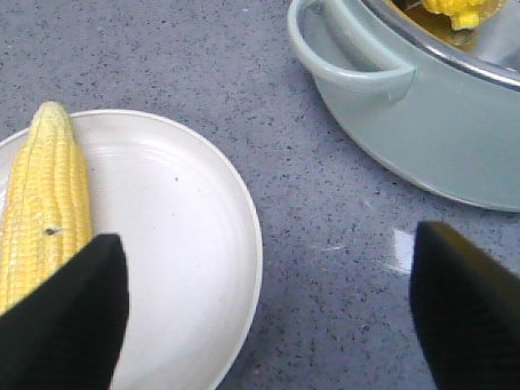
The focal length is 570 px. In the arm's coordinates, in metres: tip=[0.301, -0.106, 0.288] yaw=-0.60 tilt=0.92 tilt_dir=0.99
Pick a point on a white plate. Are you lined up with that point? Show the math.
White plate: at (165, 189)
Going straight down, the gripper lands at: (266, 384)
Gap right in the picture ≈ -0.064 m
Gap up in the picture ≈ 0.110 m
Picture right, in the arm's axes = (cos(yaw), sin(yaw)) = (cos(-0.60), sin(-0.60)) = (0.825, -0.565)
Picture up, in the arm's axes = (-sin(yaw), cos(yaw)) = (0.565, 0.825)
Move = gap right × picture right + gap up × picture up = -0.064 × (0.825, -0.565) + 0.110 × (0.565, 0.825) = (0.009, 0.127) m
Goal = tip + move = (0.301, -0.106) + (0.009, 0.127) = (0.310, 0.021) m
Distance to move = √(0.009² + 0.127²) = 0.127 m
Lined up (within 0.02 m)? 0.127 ≥ 0.02, so no
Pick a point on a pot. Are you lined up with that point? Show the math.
Pot: at (518, 112)
Going straight down, the gripper lands at: (266, 384)
Gap right in the picture ≈ 0.112 m
Gap up in the picture ≈ 0.097 m
Picture right, in the arm's axes = (cos(yaw), sin(yaw)) = (cos(-0.60), sin(-0.60)) = (0.825, -0.565)
Picture up, in the arm's axes = (-sin(yaw), cos(yaw)) = (0.565, 0.825)
Move = gap right × picture right + gap up × picture up = 0.112 × (0.825, -0.565) + 0.097 × (0.565, 0.825) = (0.147, 0.017) m
Goal = tip + move = (0.301, -0.106) + (0.147, 0.017) = (0.448, -0.089) m
Distance to move = √(0.147² + 0.017²) = 0.148 m
Lined up (within 0.02 m)? 0.148 ≥ 0.02, so no
